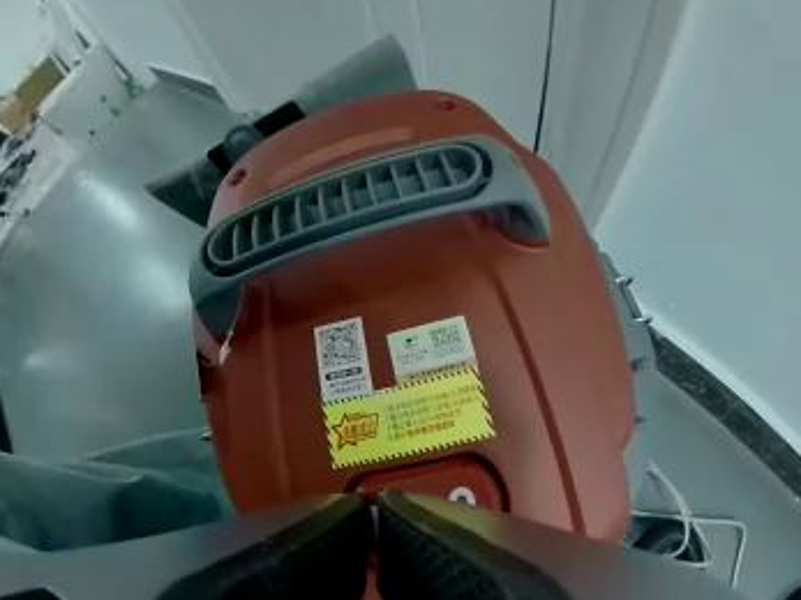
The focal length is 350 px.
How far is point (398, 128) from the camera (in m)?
0.172
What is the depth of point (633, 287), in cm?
43.3
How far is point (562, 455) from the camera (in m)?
0.109
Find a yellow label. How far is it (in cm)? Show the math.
Position in the image: (407, 411)
Edge pixels: (328, 438), (486, 401)
Size in pixels = √((486 - 328)² + (438 - 401)²) = 162 px
Actual size ≈ 6.0 cm
Depth = focal length · actual size / size in pixels = 350 · 6.0 / 162 = 13.0 cm
